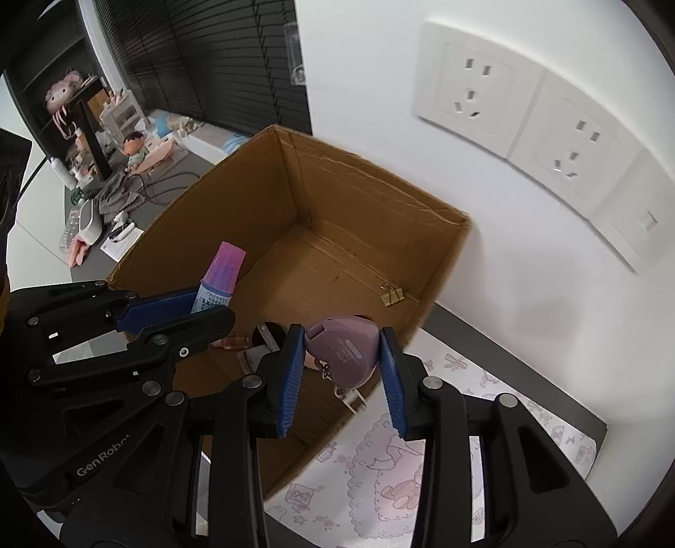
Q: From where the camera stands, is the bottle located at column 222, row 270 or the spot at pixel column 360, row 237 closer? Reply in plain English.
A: In the comparison between the bottle located at column 222, row 270 and the spot at pixel column 360, row 237, the closer to the camera is the bottle located at column 222, row 270.
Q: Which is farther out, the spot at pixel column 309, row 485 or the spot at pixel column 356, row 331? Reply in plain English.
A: Between the spot at pixel column 309, row 485 and the spot at pixel column 356, row 331, the more distant from the lens is the spot at pixel column 309, row 485.
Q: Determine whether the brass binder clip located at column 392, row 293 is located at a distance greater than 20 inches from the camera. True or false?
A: False
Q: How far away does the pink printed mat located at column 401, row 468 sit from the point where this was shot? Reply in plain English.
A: The image puts the pink printed mat located at column 401, row 468 at a depth of 11.4 inches.
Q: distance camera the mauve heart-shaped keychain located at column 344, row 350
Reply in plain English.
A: The range from the camera to the mauve heart-shaped keychain located at column 344, row 350 is 4.8 inches.
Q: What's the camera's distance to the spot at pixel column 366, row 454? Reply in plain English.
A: Relative to the camera, the spot at pixel column 366, row 454 sits at a depth of 12.0 inches.
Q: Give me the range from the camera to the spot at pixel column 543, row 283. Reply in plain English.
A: Measured from the camera, the spot at pixel column 543, row 283 is 8.2 inches away.
